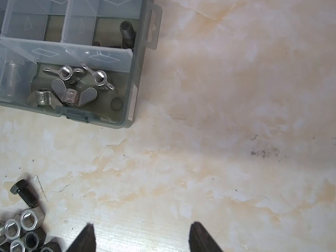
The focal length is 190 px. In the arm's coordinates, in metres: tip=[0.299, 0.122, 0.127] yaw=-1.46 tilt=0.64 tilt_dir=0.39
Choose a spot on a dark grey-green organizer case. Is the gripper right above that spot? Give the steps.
Dark grey-green organizer case: at (133, 85)
Going straight down, the gripper lands at: (162, 192)
Offset right in the image ≈ -0.020 m
Offset up in the image ≈ 0.100 m
Image right, in the arm's axes = (cos(yaw), sin(yaw)) = (cos(-1.46), sin(-1.46)) = (0.111, -0.994)
Image up, in the arm's axes = (-sin(yaw), cos(yaw)) = (0.994, 0.111)
Move = offset right × image right + offset up × image up = -0.020 × (0.111, -0.994) + 0.100 × (0.994, 0.111) = (0.097, 0.031) m
New position = tip + move = (0.299, 0.122) + (0.097, 0.031) = (0.396, 0.153) m
Length of the move = √(0.097² + 0.031²) = 0.102 m
Lined up (within 0.02 m)? 0.102 ≥ 0.02, so no
